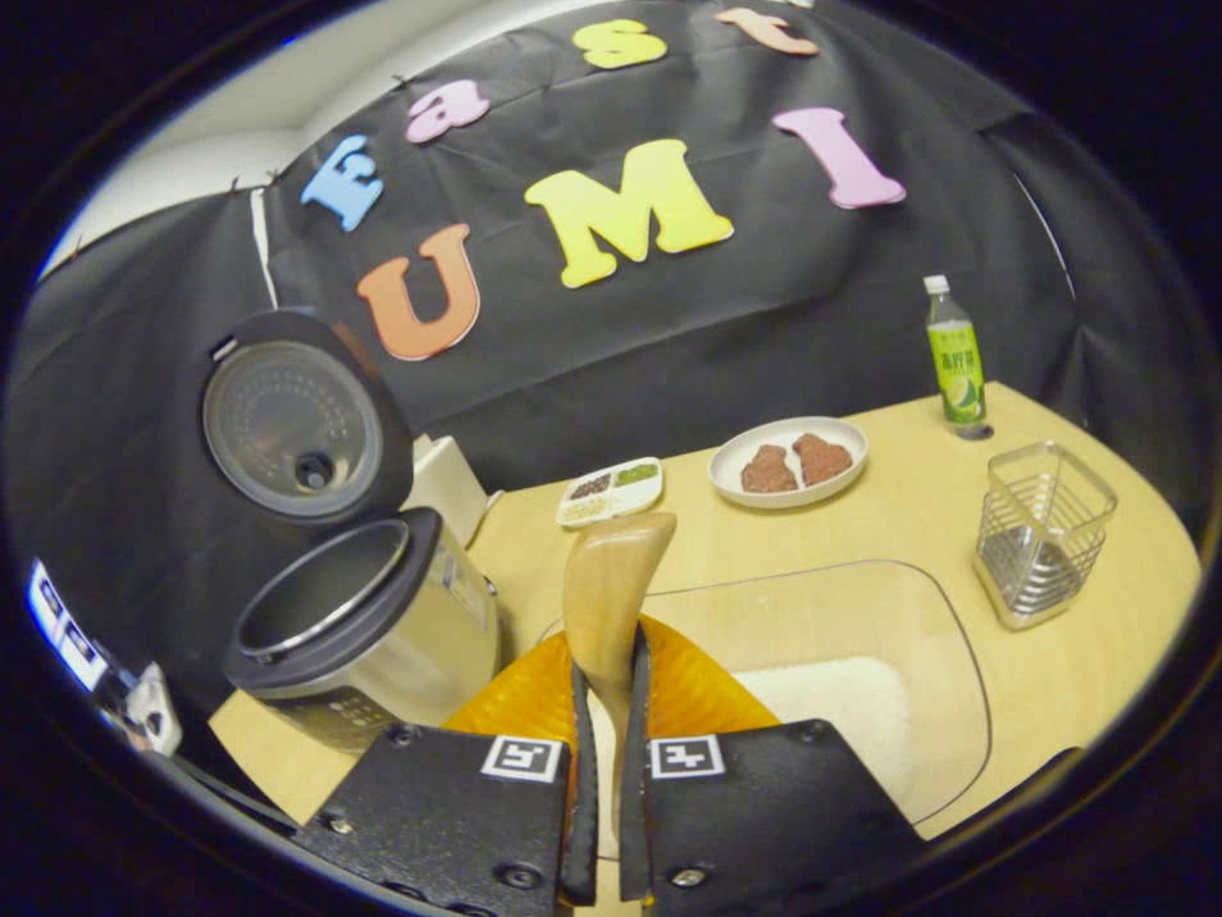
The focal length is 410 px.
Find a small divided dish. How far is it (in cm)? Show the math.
Pixel: (610, 492)
Edge pixels: (558, 507), (664, 479)
Apparent span = √((664 − 558)² + (507 − 479)²) = 110 px
Real span ≈ 17.1 cm
Distance from the camera = focal length × real span ÷ apparent span = 410 × 17.1 ÷ 110 = 63.7 cm
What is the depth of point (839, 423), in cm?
51.5
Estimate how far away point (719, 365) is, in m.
0.720
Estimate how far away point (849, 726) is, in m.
0.166
